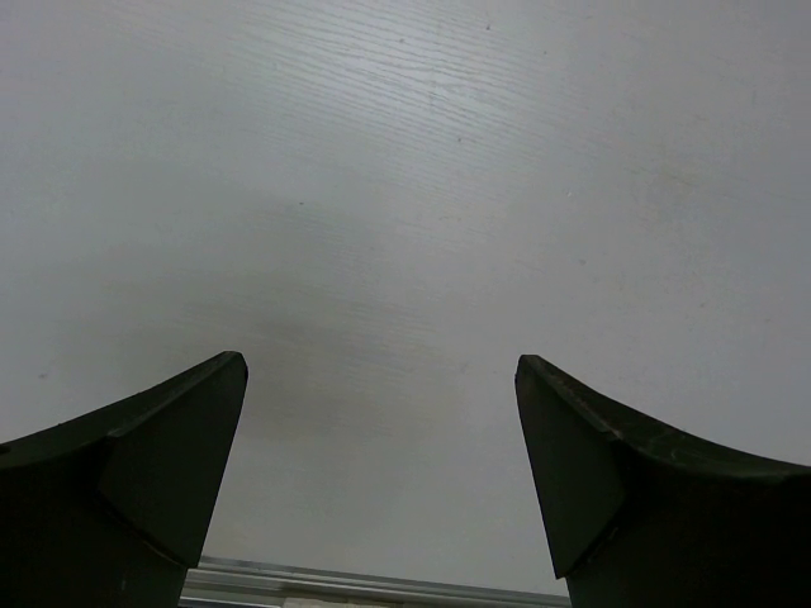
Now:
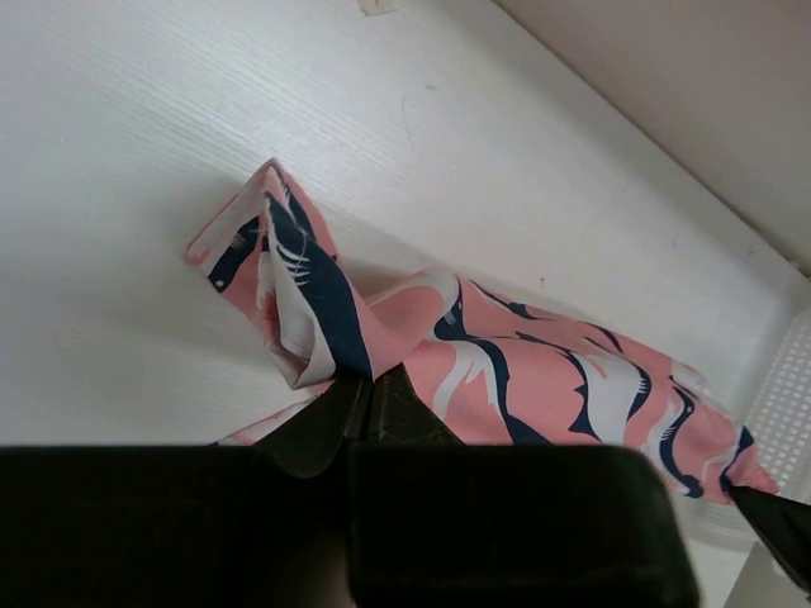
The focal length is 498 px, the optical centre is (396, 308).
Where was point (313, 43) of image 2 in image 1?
out of view
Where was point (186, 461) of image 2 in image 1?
on the gripper
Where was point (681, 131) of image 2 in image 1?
out of view
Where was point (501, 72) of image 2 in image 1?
out of view
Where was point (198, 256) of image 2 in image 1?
out of view
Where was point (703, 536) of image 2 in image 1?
out of view
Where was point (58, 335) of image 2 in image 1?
[108, 49]
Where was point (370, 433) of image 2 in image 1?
on the gripper
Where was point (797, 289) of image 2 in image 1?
out of view
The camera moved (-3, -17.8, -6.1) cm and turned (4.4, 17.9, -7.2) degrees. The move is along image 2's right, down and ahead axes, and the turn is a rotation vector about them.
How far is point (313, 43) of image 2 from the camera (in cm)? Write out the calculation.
Same point in image 1: out of view, so can't triangulate
Depth by eye ~ 33.1 cm
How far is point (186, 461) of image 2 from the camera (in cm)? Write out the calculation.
Same point in image 1: it moves with the camera, so can't triangulate
Depth by eye ~ 3.3 cm
